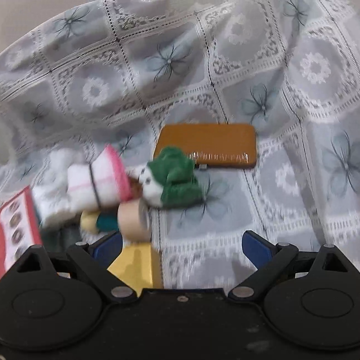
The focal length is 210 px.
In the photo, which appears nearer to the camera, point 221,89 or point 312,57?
point 312,57

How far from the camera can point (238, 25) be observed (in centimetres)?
21.5

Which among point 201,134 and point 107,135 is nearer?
point 201,134

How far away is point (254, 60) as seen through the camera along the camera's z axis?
247 millimetres

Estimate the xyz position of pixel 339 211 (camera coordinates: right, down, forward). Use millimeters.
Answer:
(177, 35, 179)

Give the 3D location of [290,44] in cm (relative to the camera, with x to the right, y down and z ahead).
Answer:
(16.1, -20.0, 22.4)

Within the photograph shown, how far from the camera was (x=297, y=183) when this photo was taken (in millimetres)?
249

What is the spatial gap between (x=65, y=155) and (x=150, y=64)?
0.636 ft

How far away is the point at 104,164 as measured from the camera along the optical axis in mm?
234

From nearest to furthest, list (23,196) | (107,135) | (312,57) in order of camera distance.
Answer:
(312,57) < (23,196) < (107,135)

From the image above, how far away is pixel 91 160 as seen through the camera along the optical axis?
1.164ft

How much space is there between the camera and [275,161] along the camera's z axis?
272 mm

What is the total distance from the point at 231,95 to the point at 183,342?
1.009 ft

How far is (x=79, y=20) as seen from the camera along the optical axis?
20.6 centimetres

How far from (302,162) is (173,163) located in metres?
0.16

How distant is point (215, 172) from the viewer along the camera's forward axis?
288 millimetres

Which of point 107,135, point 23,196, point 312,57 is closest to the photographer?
point 312,57

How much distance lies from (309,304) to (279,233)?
180 millimetres

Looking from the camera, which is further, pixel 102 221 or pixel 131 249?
pixel 102 221

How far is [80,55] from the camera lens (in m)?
0.24

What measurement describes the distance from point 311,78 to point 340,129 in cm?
7.8

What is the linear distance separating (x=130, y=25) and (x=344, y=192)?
13.59 inches

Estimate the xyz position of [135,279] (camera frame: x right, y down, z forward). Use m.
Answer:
(-0.043, 0.097, 0.182)
